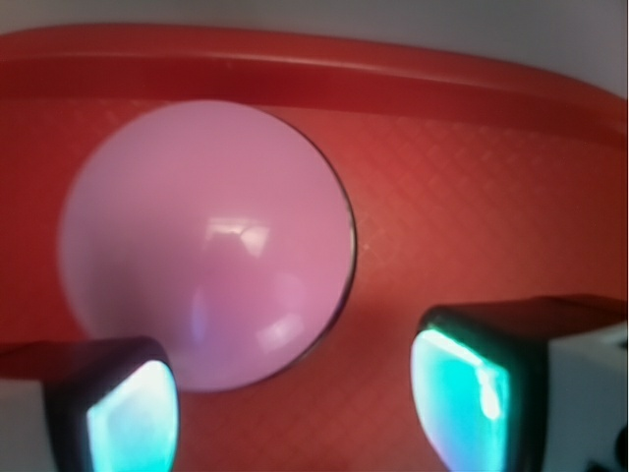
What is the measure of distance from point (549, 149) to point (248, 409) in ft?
0.550

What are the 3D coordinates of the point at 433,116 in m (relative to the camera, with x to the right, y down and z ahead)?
(0.055, -0.051, 0.130)

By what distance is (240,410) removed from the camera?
112mm

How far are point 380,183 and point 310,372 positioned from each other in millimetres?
75

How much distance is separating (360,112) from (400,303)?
76 millimetres

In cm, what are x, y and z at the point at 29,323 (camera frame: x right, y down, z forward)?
(-9.2, 2.8, 10.3)

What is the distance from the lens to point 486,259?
13.0cm

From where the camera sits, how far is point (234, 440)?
111mm

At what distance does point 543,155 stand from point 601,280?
6.5 centimetres

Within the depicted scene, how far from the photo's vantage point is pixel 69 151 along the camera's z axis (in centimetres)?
10.8

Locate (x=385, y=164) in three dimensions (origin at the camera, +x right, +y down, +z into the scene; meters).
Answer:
(0.034, -0.030, 0.126)

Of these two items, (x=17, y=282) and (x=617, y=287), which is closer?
(x=17, y=282)

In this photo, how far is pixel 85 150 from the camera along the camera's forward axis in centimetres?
10.9

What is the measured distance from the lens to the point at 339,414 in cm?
11.7

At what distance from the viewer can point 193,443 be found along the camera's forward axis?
10.8 centimetres

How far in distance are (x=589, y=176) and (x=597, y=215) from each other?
0.062ft

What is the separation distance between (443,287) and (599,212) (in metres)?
0.092

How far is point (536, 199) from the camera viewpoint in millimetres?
135

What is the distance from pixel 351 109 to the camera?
12.6 cm
